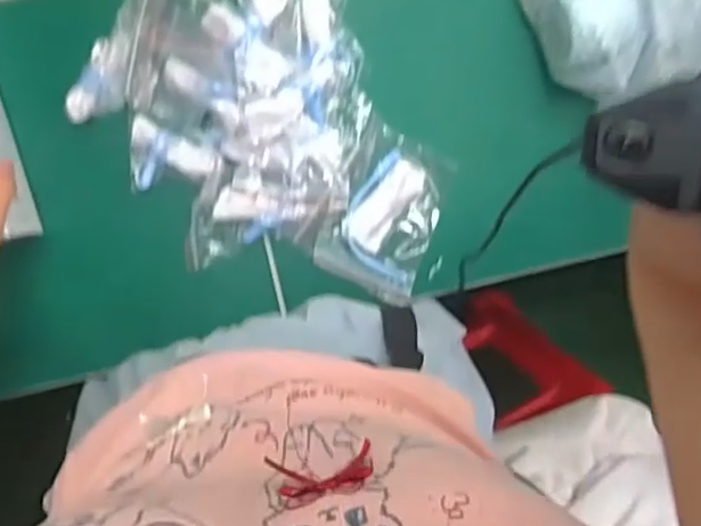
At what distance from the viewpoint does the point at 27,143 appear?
0.533 m

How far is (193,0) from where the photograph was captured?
0.505 metres

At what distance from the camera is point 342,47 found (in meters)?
0.534

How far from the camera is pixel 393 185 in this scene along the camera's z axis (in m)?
0.546

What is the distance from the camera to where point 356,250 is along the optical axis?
1.800 feet

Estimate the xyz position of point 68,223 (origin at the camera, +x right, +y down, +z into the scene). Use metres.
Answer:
(-0.224, -0.032, 0.543)

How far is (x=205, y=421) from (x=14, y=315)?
0.972 feet

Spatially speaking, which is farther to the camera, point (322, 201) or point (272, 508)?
point (322, 201)

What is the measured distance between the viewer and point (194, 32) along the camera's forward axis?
511mm

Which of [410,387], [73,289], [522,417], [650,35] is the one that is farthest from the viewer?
[522,417]

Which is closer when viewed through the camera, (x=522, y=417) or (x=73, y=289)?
(x=73, y=289)

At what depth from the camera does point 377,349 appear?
1.457 feet

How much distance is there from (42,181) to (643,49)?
18.38 inches

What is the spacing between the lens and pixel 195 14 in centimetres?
50.6

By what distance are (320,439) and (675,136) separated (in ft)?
0.591

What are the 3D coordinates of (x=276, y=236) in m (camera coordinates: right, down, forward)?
(-0.059, -0.021, 0.543)

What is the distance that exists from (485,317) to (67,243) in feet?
3.098

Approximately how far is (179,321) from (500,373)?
1.661ft

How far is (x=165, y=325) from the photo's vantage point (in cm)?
58.4

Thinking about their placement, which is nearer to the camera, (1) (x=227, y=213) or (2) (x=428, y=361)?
(2) (x=428, y=361)

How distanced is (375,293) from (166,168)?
0.189m

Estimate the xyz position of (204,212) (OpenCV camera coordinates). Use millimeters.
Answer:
(-113, -39, 531)

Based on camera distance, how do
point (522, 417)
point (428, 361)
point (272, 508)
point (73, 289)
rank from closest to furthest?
point (272, 508) < point (428, 361) < point (73, 289) < point (522, 417)
